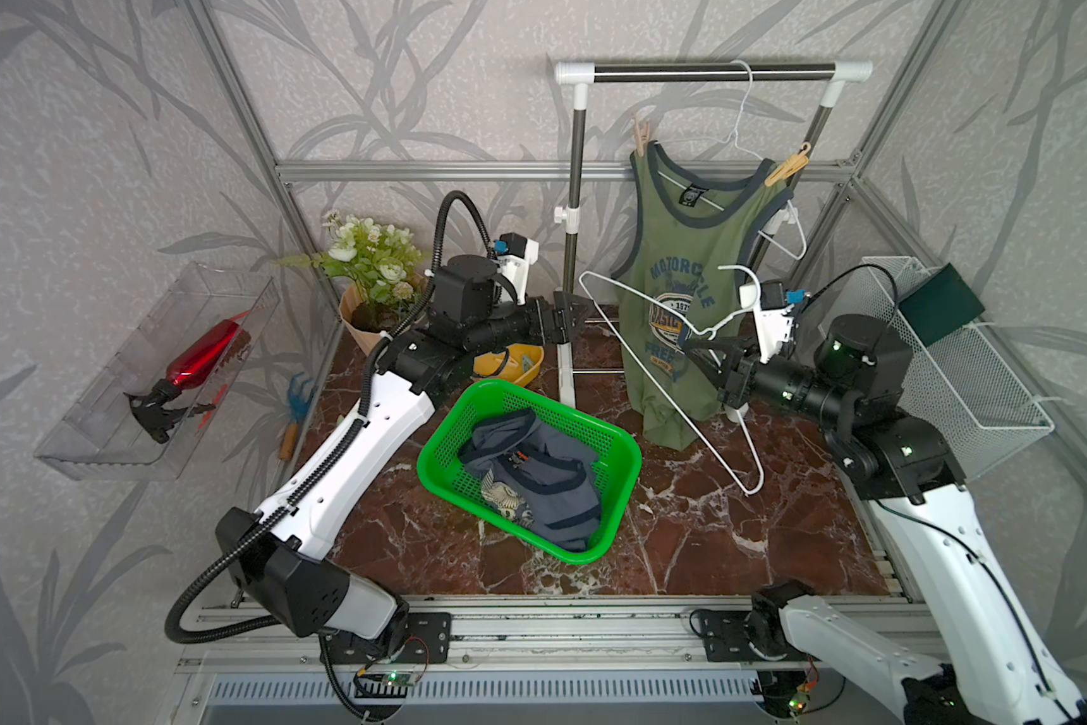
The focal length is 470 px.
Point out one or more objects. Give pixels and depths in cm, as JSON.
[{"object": "navy blue tank top", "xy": [545, 479], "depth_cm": 81.4}, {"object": "wooden clothespin", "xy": [797, 162], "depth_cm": 64.6}, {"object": "green plastic basket", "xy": [616, 452], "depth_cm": 88.5}, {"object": "dark green cloth", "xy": [942, 305], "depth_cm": 73.5}]
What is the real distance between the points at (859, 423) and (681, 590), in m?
0.487
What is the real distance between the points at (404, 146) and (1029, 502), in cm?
117.6
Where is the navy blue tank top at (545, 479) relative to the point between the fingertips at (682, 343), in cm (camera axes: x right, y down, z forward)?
-17.9, 23.6, 20.2
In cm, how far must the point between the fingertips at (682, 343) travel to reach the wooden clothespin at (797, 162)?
30.6
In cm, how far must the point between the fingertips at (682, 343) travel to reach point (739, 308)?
9.6
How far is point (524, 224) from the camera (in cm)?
108.6
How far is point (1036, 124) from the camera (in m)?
0.641
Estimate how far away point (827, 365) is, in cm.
47.0
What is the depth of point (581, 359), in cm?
112.6
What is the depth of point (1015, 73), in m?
0.664
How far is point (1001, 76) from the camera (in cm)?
68.4
